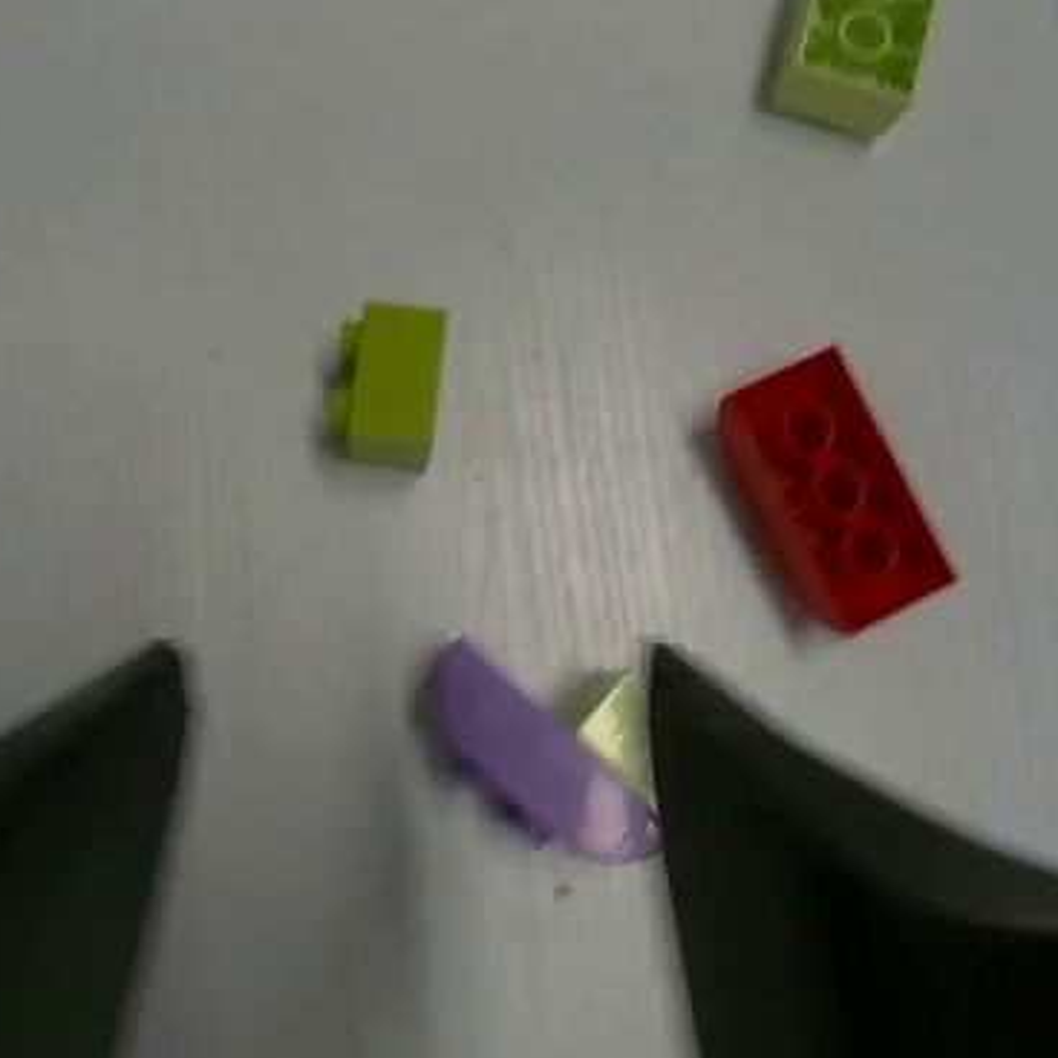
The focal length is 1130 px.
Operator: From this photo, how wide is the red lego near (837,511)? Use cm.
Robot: approx. 3.5cm
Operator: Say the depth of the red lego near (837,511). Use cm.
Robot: approx. 26.6cm
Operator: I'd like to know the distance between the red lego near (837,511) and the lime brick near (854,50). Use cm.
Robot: approx. 12.4cm
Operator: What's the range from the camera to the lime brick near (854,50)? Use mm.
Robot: approx. 292mm
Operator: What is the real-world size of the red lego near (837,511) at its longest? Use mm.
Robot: approx. 63mm
